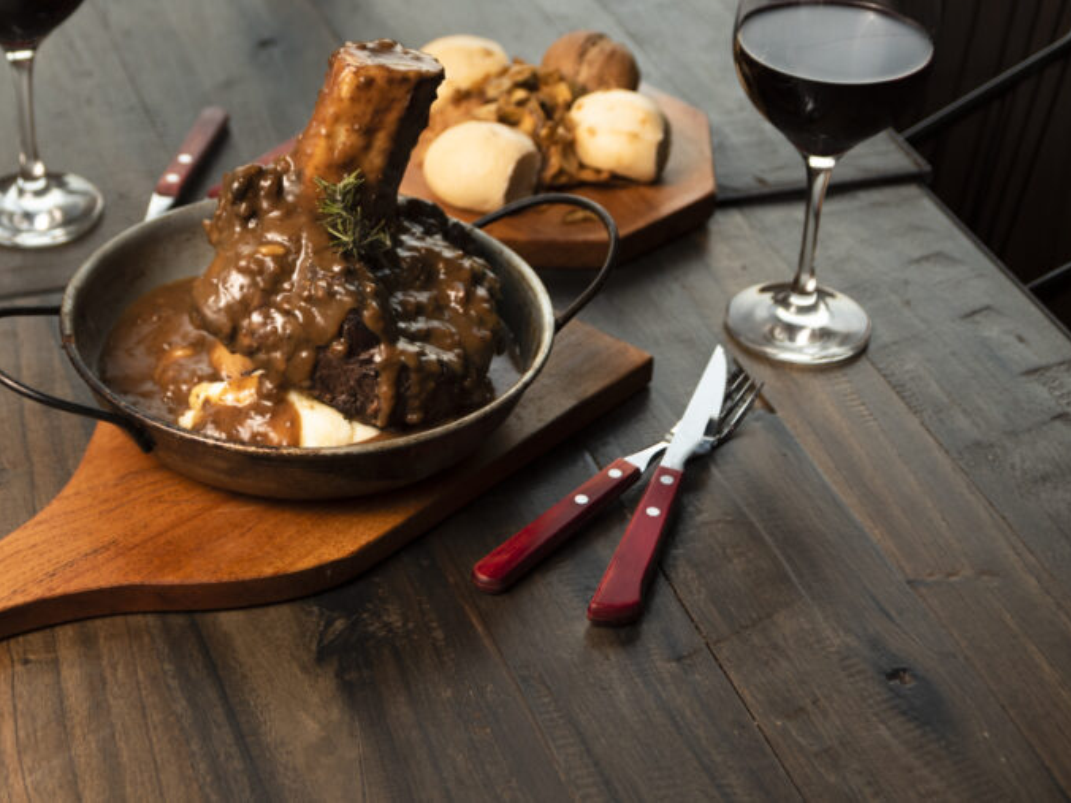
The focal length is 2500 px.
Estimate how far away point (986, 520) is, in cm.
112.9
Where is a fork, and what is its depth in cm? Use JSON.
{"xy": [601, 491], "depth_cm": 111.8}
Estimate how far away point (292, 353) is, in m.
1.080
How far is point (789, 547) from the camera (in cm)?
110.4
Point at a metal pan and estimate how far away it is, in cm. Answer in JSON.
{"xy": [273, 463], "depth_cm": 106.0}
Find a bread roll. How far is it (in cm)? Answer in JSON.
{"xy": [482, 167], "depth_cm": 129.3}
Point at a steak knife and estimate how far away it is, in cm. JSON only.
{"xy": [656, 509], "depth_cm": 111.0}
